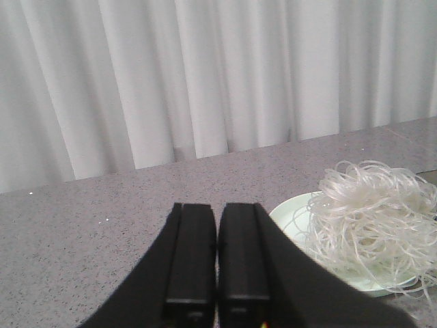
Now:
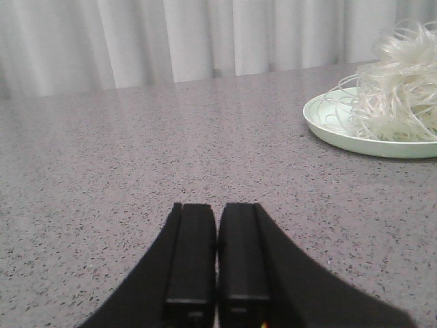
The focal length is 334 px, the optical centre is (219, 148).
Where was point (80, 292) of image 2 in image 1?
out of view
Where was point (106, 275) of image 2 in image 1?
out of view
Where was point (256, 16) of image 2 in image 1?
[211, 103]
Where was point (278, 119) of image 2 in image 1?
hidden
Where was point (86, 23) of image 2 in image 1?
[40, 118]
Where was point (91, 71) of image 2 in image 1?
[49, 161]
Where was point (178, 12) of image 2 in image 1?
[135, 105]
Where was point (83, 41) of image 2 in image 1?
[38, 135]
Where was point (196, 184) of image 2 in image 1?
out of view
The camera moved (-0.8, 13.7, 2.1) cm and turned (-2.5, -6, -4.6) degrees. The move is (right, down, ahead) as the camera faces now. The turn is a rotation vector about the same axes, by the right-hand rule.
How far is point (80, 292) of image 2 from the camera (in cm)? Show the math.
Same point in image 1: out of view, so can't triangulate
Estimated depth ~ 20.3 cm
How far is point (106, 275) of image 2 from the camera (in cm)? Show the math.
Same point in image 1: out of view, so can't triangulate
Estimated depth ~ 21.4 cm
